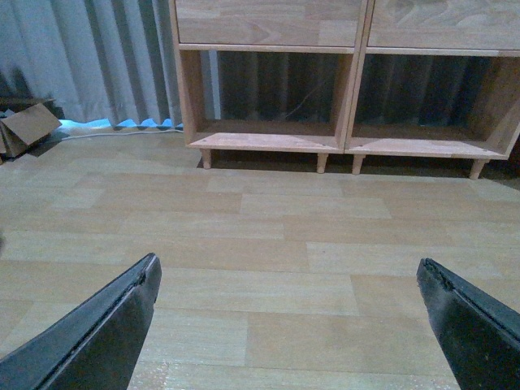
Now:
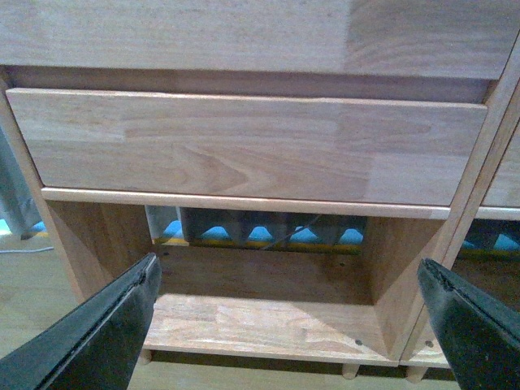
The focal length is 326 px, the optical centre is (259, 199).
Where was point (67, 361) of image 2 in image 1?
on the gripper
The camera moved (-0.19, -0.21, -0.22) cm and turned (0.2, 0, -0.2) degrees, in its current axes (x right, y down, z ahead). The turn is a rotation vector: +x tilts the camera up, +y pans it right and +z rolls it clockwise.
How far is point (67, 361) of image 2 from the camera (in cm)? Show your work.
Same point in image 1: it moves with the camera, so can't triangulate
Depth by eye ≈ 6.1 cm
